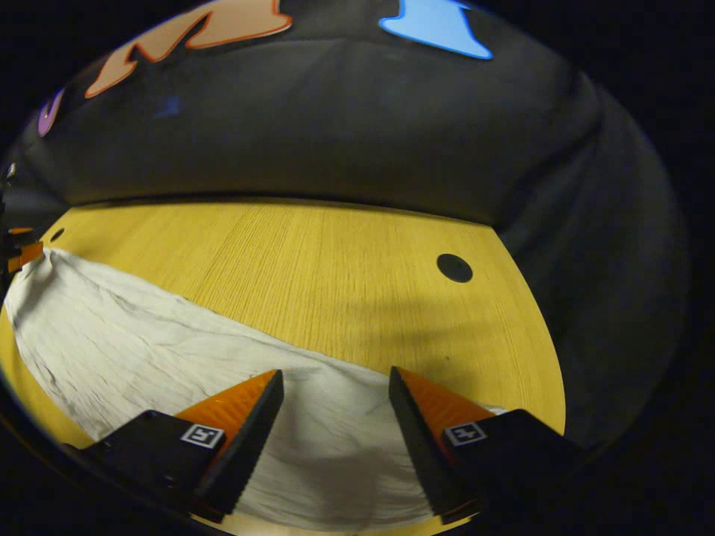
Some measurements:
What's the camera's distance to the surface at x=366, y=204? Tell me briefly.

Measured from the camera, the surface at x=366, y=204 is 38.3 cm away.

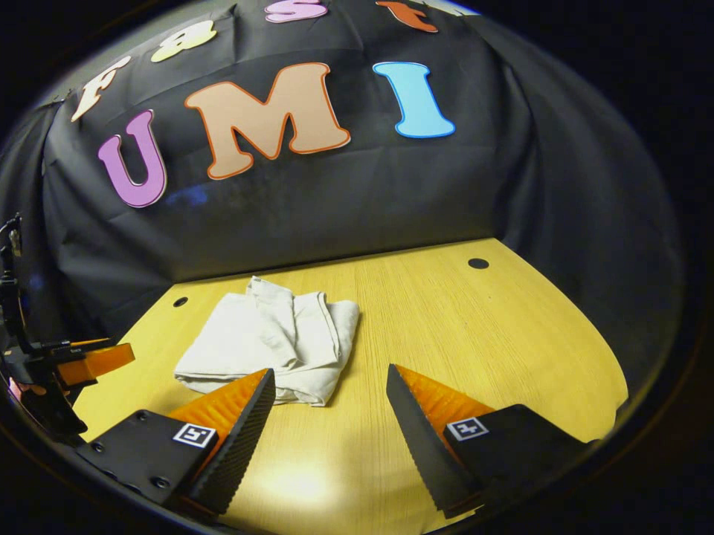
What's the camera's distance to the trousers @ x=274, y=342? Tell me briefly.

Measured from the camera, the trousers @ x=274, y=342 is 31.4 cm away.

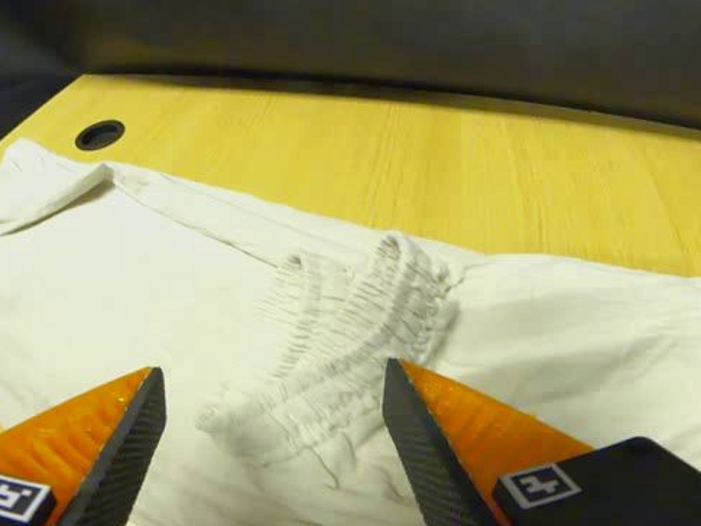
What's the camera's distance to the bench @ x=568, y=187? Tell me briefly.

Measured from the camera, the bench @ x=568, y=187 is 37.9 cm away.

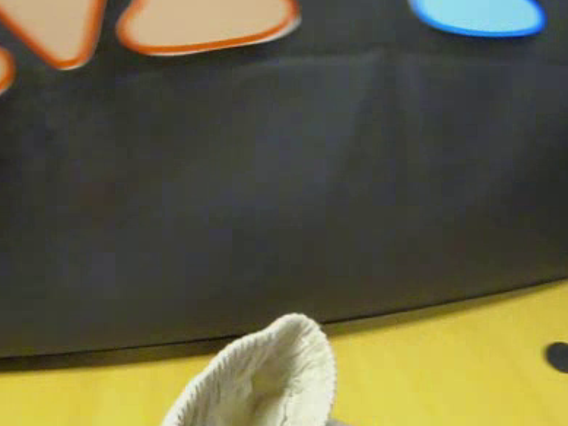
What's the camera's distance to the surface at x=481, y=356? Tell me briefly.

Measured from the camera, the surface at x=481, y=356 is 41.2 cm away.

